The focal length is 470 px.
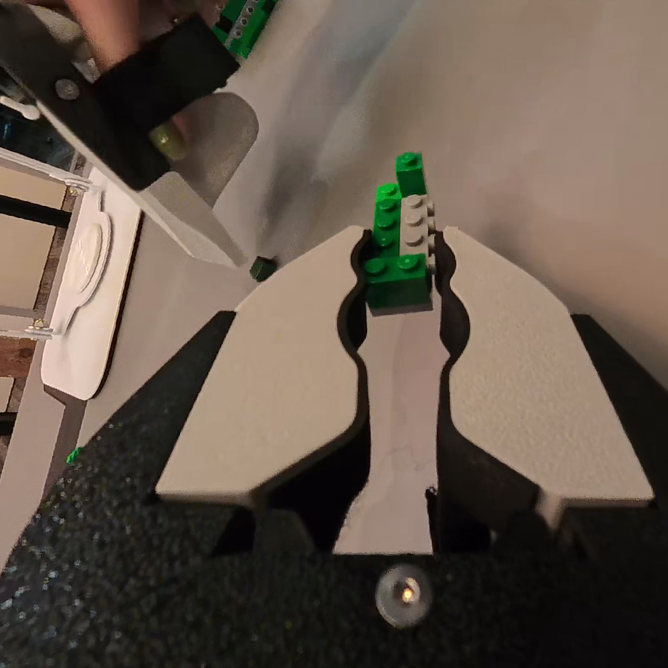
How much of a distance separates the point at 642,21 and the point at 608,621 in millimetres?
152

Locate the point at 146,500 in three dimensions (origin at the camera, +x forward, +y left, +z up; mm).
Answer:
(70, 24, -21)

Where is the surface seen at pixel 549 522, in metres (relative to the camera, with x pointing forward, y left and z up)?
(0.064, -0.029, -0.025)

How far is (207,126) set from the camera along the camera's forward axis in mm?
187

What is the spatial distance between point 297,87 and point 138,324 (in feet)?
0.665

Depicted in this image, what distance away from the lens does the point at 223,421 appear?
78 millimetres

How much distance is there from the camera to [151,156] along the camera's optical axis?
0.171 m

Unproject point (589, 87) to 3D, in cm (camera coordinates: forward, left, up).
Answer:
(12.7, -7.9, 7.6)

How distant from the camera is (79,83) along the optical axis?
149mm

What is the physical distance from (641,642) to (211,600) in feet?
0.142

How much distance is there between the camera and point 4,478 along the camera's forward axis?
21.17 inches

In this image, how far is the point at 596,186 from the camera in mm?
124

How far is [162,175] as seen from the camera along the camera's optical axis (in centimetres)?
17.5

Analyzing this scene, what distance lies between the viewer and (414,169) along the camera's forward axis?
0.425ft

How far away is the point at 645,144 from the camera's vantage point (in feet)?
0.375
